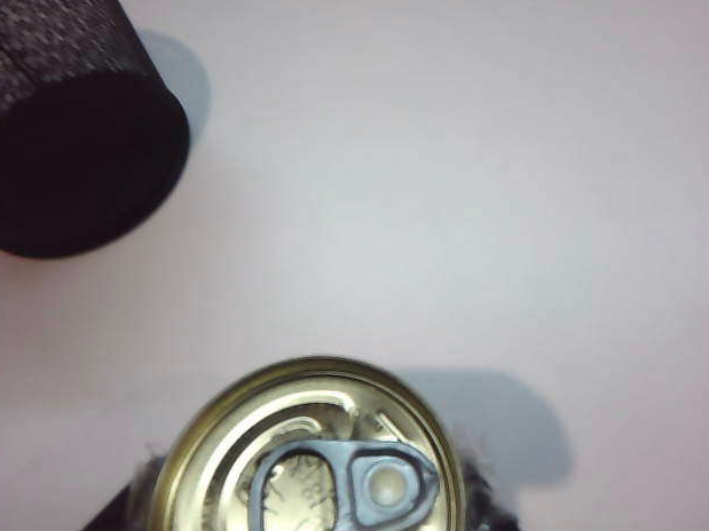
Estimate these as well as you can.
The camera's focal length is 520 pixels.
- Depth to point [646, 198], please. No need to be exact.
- It's 17 centimeters away.
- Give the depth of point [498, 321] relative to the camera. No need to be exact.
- The camera is 15 centimeters from point [498, 321].
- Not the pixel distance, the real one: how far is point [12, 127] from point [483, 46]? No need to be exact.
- Straight line: 17 centimeters.
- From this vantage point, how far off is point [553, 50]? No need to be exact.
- It's 20 centimeters away.
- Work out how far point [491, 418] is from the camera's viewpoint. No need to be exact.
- I'd estimate 14 centimeters.
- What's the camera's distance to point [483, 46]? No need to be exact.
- Close to 20 centimeters.
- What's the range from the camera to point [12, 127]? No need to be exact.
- It's about 18 centimeters away.
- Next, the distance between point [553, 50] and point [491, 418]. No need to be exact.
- They're about 14 centimeters apart.
